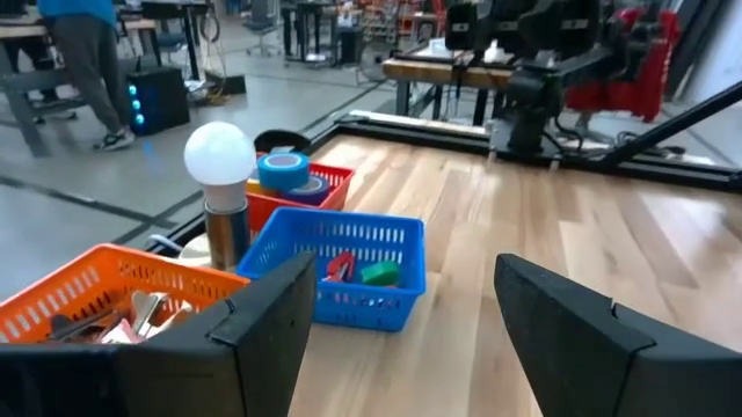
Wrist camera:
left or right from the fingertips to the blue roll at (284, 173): Left
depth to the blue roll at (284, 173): 43 cm
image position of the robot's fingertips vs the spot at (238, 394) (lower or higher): Higher
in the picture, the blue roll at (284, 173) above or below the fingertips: Above
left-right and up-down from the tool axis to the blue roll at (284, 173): Left by 11 cm, down by 5 cm
